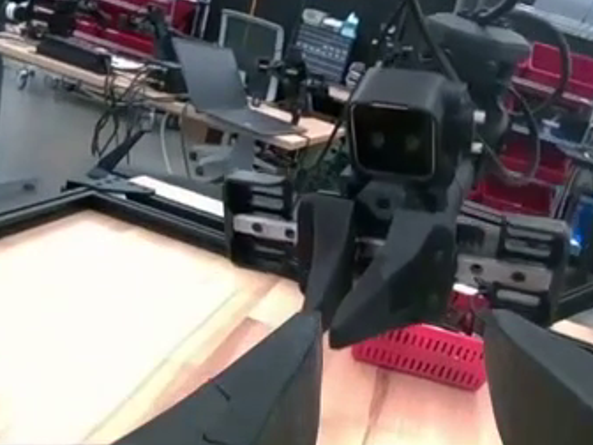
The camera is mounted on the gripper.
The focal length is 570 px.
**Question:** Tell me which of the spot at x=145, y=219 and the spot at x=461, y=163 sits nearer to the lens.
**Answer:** The spot at x=461, y=163

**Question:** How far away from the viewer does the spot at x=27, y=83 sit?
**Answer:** About 181 inches

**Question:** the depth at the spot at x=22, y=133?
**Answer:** About 147 inches

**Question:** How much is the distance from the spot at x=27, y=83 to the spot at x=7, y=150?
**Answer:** About 58 inches

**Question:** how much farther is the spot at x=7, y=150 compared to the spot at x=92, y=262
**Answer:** About 109 inches

